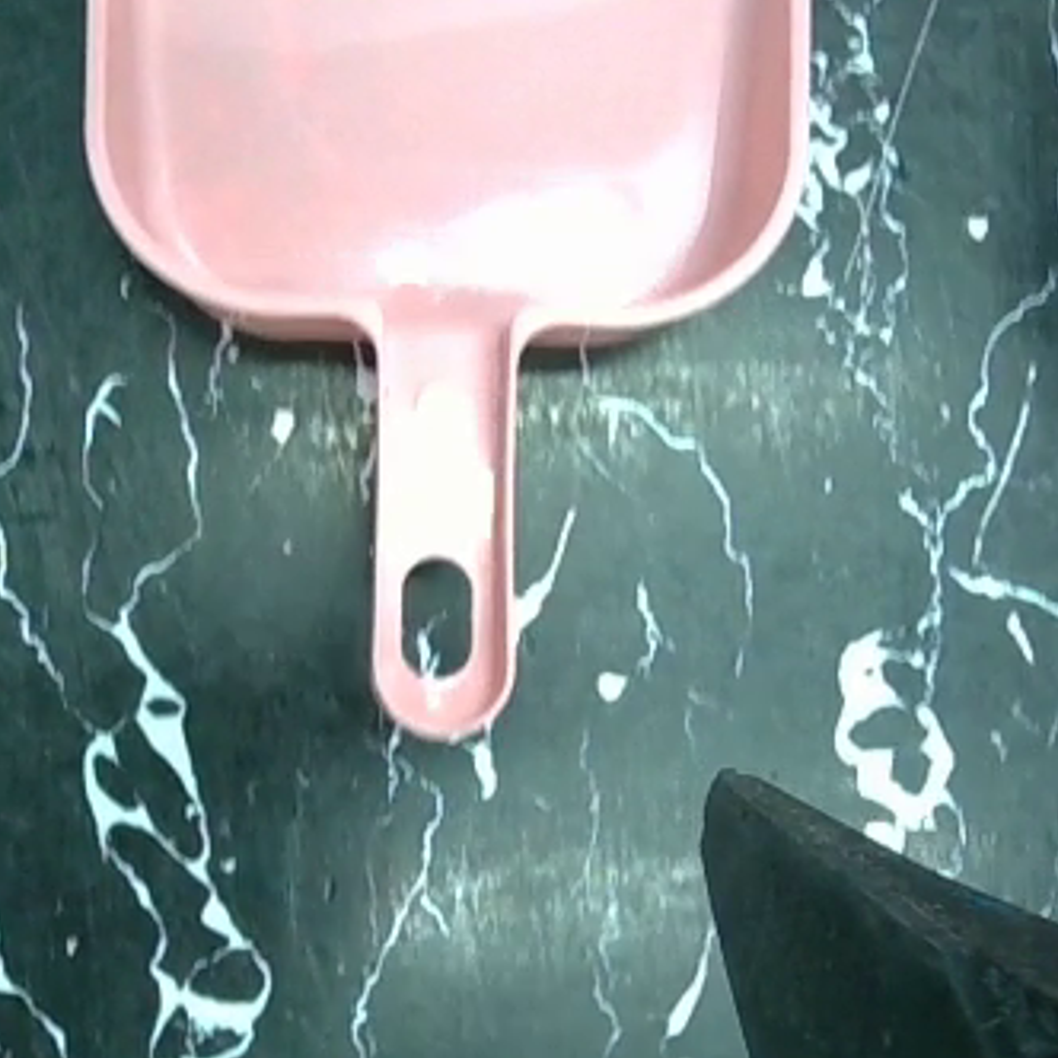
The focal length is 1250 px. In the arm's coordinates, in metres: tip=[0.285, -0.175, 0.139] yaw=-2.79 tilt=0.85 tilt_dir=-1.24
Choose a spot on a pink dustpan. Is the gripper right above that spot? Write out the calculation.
Pink dustpan: at (450, 122)
Going straight down, the gripper lands at: (326, 718)
Gap right in the image ≈ 0.025 m
Gap up in the image ≈ 0.126 m
Image right, in the arm's axes = (cos(yaw), sin(yaw)) = (cos(-2.79), sin(-2.79)) = (-0.939, -0.344)
Image up, in the arm's axes = (-sin(yaw), cos(yaw)) = (0.344, -0.939)
Move = gap right × image right + gap up × image up = 0.025 × (-0.939, -0.344) + 0.126 × (0.344, -0.939) = (0.020, -0.127) m
Goal = tip + move = (0.285, -0.175) + (0.020, -0.127) = (0.305, -0.302) m
Length of the move = √(0.020² + (-0.127)²) = 0.129 m
Lined up (within 0.02 m)? 0.129 ≥ 0.02, so no
